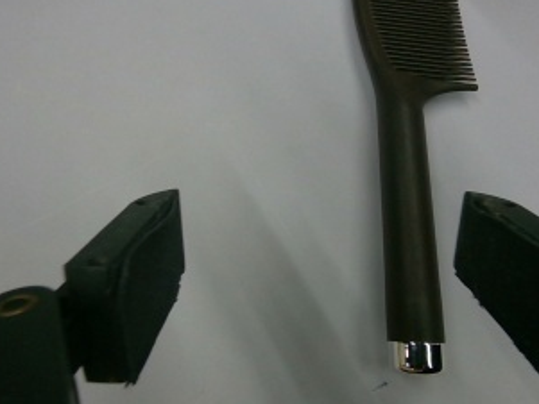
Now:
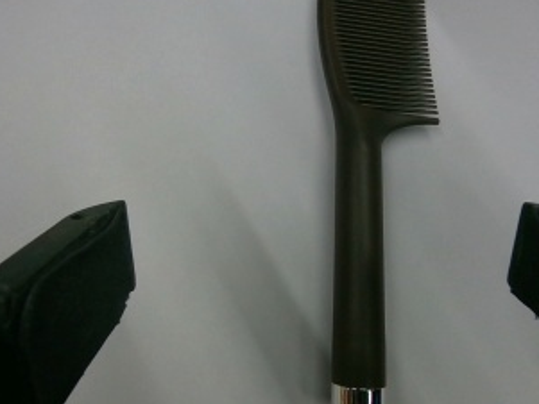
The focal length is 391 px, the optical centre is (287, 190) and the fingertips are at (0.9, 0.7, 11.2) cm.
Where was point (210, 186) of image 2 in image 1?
[253, 171]
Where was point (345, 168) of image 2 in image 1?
[389, 129]
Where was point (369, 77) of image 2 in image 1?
[406, 47]
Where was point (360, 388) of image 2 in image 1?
[419, 343]
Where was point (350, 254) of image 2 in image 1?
[399, 210]
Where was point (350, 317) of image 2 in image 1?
[403, 272]
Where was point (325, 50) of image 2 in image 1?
[361, 25]
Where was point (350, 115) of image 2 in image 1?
[390, 81]
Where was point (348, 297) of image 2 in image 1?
[400, 253]
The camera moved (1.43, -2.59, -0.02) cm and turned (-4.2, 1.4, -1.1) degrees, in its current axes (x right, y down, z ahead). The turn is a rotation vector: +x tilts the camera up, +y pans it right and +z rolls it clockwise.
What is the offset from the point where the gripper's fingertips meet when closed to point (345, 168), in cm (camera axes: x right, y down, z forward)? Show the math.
Match in image 1: (389, 129)
Lens distortion: small
Without the rotation = (389, 129) rotated by (4.2, -1.4, 1.1) degrees = (382, 102)
Shift in y = 102 - 168 = -66 px
Pixels from centre = 102 - 190 = -88 px
Depth = (focal length · move down - pixels from centre · move ahead) / shift = (391 · (-2.59) - (-88) · (-0.02)) / (-66) = (-1012.69 - 1.76) / (-66) = -1014.45 / (-66) = 15.4 cm
Right of the camera = (x - centre x) · depth / focal length = (345 - 287) · 15.4 / 391 = 2.3 cm
Down from the camera = (y - centre y) · depth / focal length = (168 - 190) · 15.4 / 391 = -0.9 cm
From the fingertips = (right, down, depth) - fingertips = (2.3, -0.9, 15.4) - (0.9, 0.7, 11.2) = (1.4, -1.6, 4.2) cm
Is that point where the fingertips would close? no
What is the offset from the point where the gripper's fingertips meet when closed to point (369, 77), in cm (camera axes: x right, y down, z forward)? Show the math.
Match in image 1: (406, 47)
Lens distortion: small
Without the rotation = (406, 47) rotated by (4.2, -1.4, 1.1) degrees = (402, 17)
Shift in y = 17 - 77 = -60 px
Pixels from centre = 17 - 190 = -173 px
Depth = (focal length · move down - pixels from centre · move ahead) / shift = (391 · (-2.59) - (-173) · (-0.02)) / (-60) = (-1012.69 - 3.46) / (-60) = -1016.15 / (-60) = 16.9 cm
Right of the camera = (x - centre x) · depth / focal length = (369 - 287) · 16.9 / 391 = 3.5 cm
Down from the camera = (y - centre y) · depth / focal length = (77 - 190) · 16.9 / 391 = -4.9 cm
From the fingertips = (right, down, depth) - fingertips = (3.5, -4.9, 16.9) - (0.9, 0.7, 11.2) = (2.6, -5.6, 5.7) cm
Is that point where the fingertips would close? no
